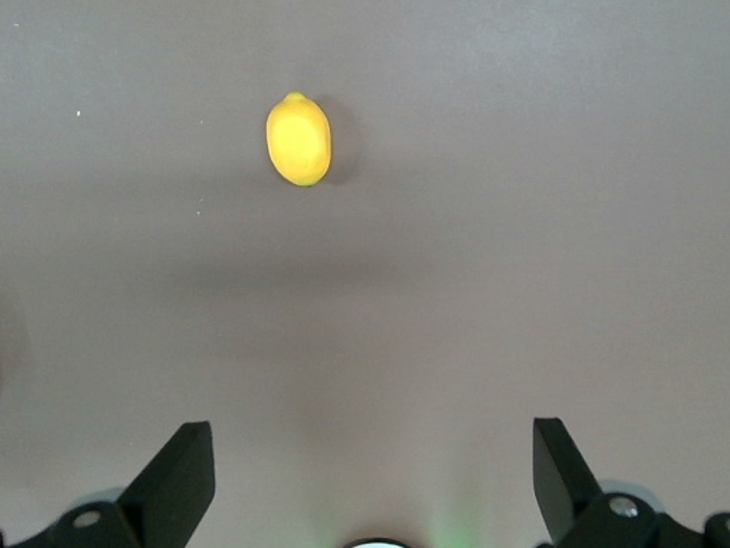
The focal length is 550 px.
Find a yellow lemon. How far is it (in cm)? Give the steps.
Pixel: (298, 129)
Edges: (299, 93), (299, 184)
Size in the image = 184 − 93 = 91 px
Real size ≈ 8.7 cm
Depth = focal length × real size / size in the image = 550 × 8.7 / 91 = 52.6 cm
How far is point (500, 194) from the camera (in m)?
0.576
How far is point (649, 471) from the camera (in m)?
0.654
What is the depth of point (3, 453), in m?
0.679
